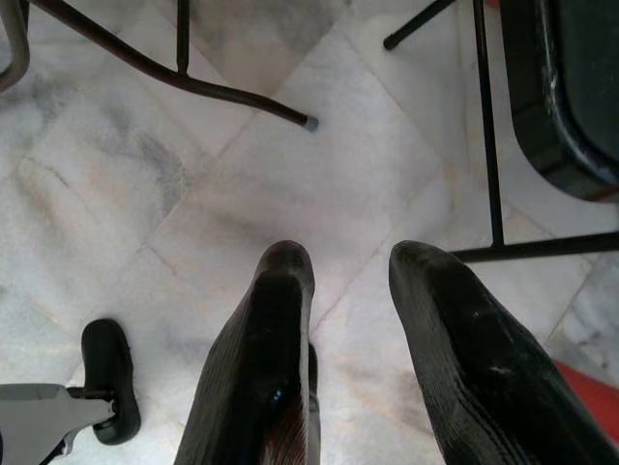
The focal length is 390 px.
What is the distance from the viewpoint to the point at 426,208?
705mm

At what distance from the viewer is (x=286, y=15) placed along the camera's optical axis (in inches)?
30.02

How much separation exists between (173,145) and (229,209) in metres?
0.158

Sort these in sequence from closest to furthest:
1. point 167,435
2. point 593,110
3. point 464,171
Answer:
point 593,110 → point 167,435 → point 464,171

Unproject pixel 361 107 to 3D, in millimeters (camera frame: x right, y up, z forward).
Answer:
(95, 227, 732)

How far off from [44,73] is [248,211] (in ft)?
1.545

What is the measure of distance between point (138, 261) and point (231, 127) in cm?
28.8

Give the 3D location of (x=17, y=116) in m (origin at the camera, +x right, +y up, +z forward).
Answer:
(-0.539, 0.206, 0.717)

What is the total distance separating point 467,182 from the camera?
0.715 m

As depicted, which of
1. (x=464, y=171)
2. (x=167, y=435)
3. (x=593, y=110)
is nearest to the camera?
(x=593, y=110)

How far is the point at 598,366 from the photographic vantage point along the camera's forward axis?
0.683 metres

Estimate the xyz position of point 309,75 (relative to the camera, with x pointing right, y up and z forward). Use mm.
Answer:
(-1, 291, 741)

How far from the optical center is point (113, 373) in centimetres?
61.0

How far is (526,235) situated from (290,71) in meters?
0.533

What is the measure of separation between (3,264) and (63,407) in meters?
0.341

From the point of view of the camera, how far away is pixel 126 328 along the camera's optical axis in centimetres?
65.7

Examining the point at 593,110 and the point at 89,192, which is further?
the point at 89,192

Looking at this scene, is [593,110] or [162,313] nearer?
[593,110]

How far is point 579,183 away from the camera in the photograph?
29.1 centimetres

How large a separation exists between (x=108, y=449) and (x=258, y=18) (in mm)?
807

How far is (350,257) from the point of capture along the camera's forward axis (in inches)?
27.05

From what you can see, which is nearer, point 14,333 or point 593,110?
point 593,110

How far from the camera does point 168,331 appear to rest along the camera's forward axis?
0.657 meters
